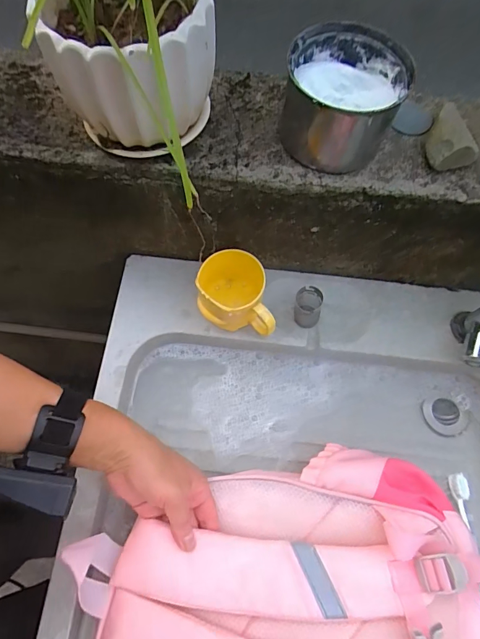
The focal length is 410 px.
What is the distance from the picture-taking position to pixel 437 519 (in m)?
0.406

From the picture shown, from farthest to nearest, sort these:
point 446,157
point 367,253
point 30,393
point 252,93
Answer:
1. point 367,253
2. point 252,93
3. point 446,157
4. point 30,393

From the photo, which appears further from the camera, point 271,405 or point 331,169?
point 271,405

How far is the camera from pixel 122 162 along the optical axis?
373 millimetres

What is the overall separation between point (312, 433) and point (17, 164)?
0.423 m

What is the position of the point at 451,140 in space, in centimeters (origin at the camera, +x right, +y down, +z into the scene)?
(18.8, -15.9, 36.3)

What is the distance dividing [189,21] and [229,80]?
141 mm

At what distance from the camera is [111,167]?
1.240 ft

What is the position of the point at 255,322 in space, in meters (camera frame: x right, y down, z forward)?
(0.017, 0.004, 0.467)

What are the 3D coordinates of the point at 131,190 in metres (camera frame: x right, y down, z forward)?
(-0.107, -0.127, 0.403)

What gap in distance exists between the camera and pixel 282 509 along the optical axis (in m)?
0.418

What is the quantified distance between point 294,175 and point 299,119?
4.7 centimetres

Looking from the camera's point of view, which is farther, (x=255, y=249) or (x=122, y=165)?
(x=255, y=249)

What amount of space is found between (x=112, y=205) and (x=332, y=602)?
447 mm

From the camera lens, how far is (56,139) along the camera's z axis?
38.3cm

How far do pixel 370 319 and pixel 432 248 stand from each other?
0.105 m

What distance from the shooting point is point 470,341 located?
446mm

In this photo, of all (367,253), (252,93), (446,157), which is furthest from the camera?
(367,253)

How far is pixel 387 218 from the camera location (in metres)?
0.407

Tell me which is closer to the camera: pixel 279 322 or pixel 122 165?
pixel 122 165

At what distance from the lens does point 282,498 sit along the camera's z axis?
42.1 centimetres

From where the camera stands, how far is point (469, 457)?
0.493 meters

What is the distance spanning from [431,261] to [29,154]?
432mm
